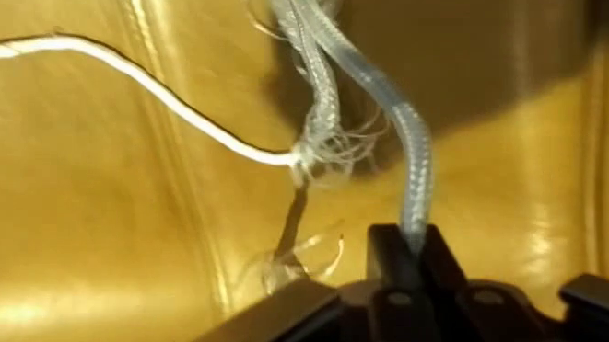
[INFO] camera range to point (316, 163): 0.352 meters
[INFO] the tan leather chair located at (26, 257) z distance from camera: 0.392 meters
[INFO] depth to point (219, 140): 0.351 meters
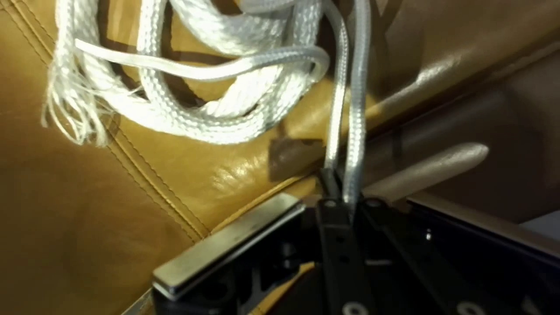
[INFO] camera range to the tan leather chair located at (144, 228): 0.206 meters
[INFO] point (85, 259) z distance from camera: 0.179 meters
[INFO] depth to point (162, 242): 0.209 meters
